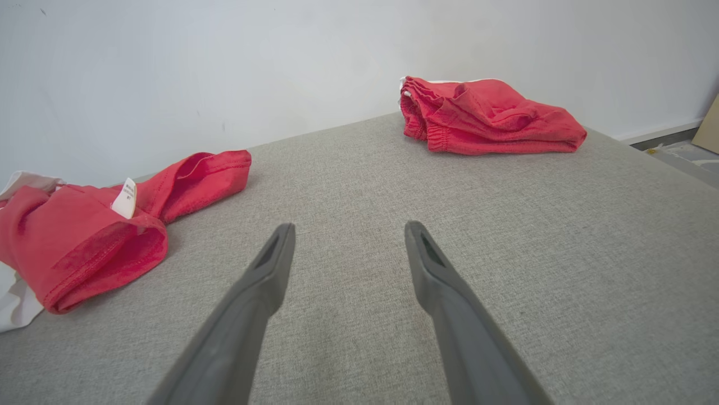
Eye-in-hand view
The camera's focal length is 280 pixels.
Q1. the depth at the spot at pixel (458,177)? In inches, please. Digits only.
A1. 9.7

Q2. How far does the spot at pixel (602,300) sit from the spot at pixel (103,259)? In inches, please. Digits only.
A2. 12.7

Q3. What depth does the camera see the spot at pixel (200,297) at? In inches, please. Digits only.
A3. 7.3

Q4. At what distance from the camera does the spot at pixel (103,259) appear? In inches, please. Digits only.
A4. 7.5

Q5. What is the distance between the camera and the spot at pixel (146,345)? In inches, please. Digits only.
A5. 6.5

